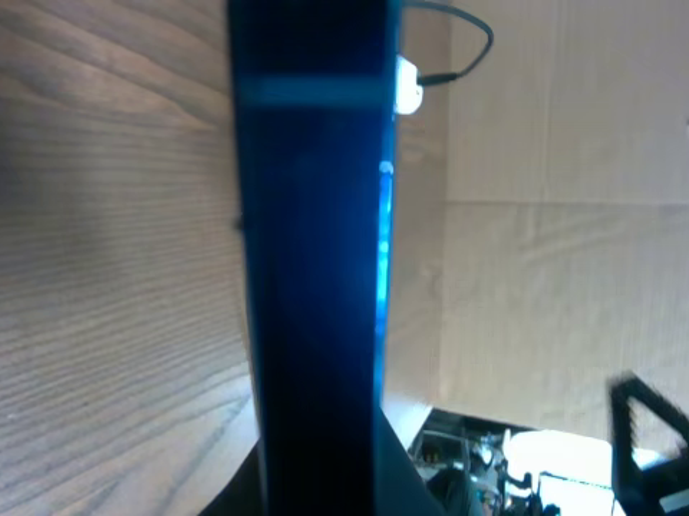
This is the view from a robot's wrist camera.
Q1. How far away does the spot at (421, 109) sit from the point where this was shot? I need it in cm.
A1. roughly 70.0 cm

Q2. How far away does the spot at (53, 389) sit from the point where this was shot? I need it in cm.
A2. roughly 19.6 cm

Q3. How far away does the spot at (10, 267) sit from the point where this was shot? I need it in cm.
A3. roughly 17.7 cm

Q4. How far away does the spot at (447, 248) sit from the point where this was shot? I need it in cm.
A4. roughly 89.0 cm

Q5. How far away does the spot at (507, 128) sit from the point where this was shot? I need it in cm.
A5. roughly 82.0 cm

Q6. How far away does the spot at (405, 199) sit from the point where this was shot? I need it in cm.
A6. roughly 65.5 cm

